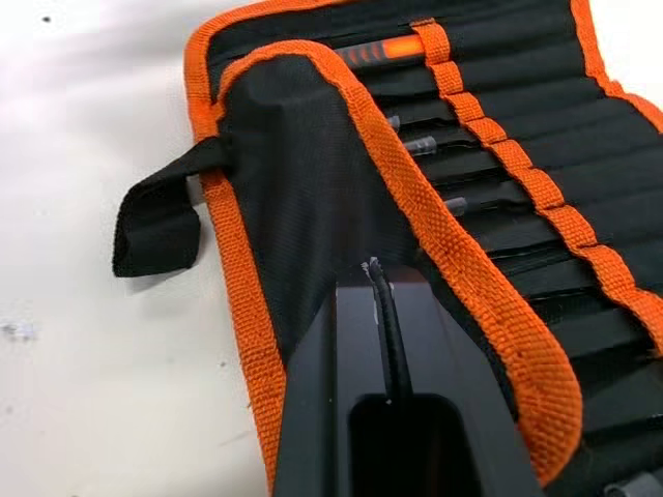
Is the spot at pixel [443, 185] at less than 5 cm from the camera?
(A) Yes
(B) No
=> (B) No
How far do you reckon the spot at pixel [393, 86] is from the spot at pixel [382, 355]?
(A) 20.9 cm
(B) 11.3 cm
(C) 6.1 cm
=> (B) 11.3 cm
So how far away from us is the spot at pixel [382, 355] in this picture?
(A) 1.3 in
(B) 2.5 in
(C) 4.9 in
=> (B) 2.5 in
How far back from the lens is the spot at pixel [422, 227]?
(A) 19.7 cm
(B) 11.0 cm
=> (B) 11.0 cm
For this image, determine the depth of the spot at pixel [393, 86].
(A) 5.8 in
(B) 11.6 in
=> (A) 5.8 in
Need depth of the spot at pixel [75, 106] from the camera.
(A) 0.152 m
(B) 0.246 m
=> (A) 0.152 m
